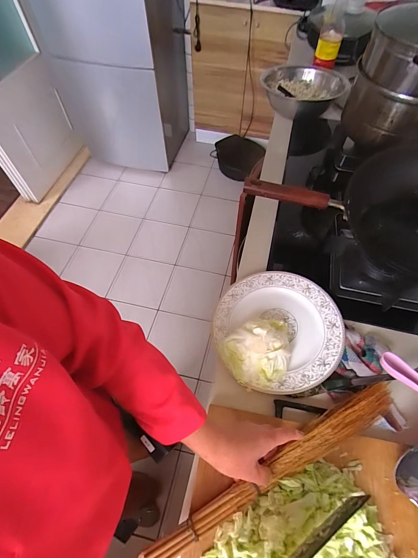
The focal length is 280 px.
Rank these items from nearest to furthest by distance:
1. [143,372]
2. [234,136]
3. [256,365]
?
1. [143,372]
2. [256,365]
3. [234,136]

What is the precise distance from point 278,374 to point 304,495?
0.173 metres

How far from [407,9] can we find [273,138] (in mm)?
458

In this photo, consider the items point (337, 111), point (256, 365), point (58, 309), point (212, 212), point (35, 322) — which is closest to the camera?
point (35, 322)

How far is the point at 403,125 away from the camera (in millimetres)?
694

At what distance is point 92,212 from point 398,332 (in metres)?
1.886

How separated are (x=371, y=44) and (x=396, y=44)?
8.3 centimetres

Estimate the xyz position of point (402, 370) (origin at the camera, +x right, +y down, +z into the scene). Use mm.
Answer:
(310, 148, 427)

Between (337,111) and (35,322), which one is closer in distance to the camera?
(35,322)

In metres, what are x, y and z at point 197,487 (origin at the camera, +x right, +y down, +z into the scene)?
(-0.017, 0.315, 0.395)

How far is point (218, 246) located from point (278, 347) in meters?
1.394

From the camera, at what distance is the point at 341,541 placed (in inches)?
13.27

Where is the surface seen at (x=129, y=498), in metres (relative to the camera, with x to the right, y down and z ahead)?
(-0.282, 0.782, 0.931)

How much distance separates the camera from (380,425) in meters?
0.444

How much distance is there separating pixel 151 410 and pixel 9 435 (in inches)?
6.25

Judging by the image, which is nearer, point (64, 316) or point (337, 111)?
point (64, 316)

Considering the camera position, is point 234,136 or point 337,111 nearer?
point 337,111

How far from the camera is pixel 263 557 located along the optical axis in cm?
33.2

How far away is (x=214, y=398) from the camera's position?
0.490 m

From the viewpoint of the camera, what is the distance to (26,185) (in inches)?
68.41

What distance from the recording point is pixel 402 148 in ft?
1.957

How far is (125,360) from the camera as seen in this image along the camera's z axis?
30.0 centimetres

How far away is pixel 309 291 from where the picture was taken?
571 millimetres
